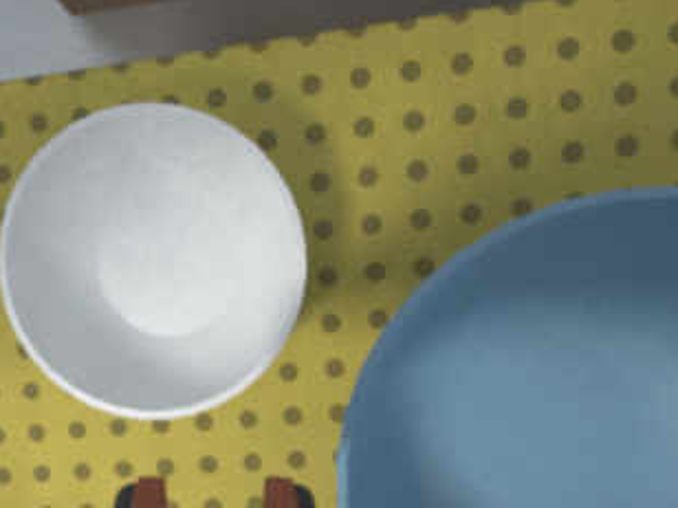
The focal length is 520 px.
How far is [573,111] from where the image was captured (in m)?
0.24

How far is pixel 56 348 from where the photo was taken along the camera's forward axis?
0.18 m

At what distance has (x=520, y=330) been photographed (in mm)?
226

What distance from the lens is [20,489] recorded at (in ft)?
0.67

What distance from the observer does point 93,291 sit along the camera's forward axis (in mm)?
205

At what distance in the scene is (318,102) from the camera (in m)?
0.23

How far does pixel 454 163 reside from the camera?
0.756 ft

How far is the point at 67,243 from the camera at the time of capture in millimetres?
199

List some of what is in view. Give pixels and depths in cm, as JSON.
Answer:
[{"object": "bowl", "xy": [150, 260], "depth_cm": 21.1}]
